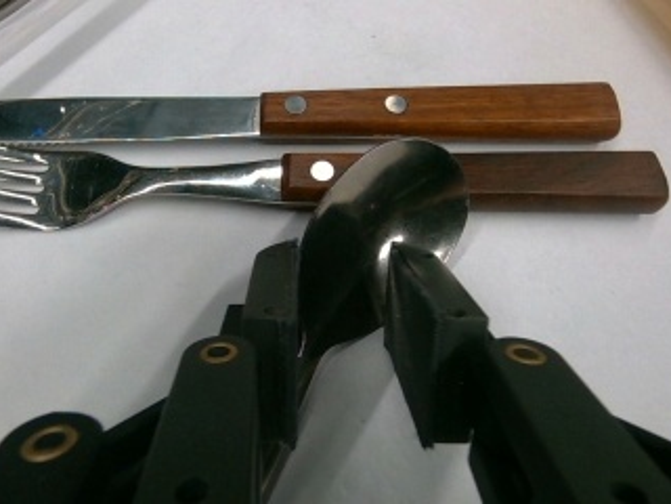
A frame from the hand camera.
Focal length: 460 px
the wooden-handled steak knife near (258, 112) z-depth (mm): 125
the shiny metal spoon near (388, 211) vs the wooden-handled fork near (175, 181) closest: shiny metal spoon
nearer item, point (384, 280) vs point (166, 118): point (384, 280)
